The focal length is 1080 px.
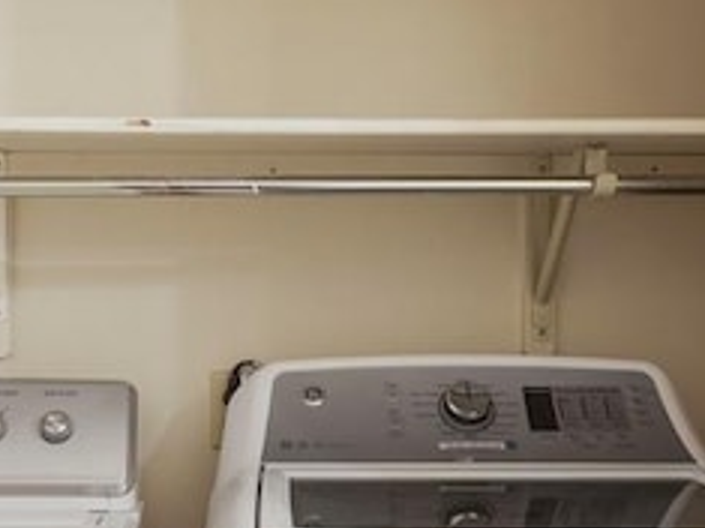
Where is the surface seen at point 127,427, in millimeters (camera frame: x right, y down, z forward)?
(-308, 224, 1438)

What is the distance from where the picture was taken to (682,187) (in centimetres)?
152

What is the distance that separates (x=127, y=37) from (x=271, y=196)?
36cm

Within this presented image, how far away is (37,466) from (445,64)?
0.88m

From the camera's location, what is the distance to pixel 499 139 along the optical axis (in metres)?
1.46

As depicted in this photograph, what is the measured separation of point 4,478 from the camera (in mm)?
1361

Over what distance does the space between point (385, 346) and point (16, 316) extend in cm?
58

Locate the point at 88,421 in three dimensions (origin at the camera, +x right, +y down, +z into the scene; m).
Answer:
(-0.36, 0.21, 1.43)

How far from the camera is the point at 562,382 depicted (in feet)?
5.08

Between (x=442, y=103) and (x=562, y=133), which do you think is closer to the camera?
(x=562, y=133)

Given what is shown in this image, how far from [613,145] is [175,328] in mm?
696

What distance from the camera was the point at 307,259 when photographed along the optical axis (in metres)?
1.70

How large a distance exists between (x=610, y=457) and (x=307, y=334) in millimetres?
483

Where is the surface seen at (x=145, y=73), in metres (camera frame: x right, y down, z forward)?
(-0.33, -0.30, 1.67)

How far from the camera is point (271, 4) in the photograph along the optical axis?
67.1 inches

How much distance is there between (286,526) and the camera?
111 centimetres

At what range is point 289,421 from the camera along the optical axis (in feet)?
4.80

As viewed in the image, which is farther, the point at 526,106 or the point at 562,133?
the point at 526,106

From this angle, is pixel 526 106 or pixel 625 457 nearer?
pixel 625 457

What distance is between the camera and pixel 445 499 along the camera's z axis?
1.30 m

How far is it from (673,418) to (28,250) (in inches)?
38.0
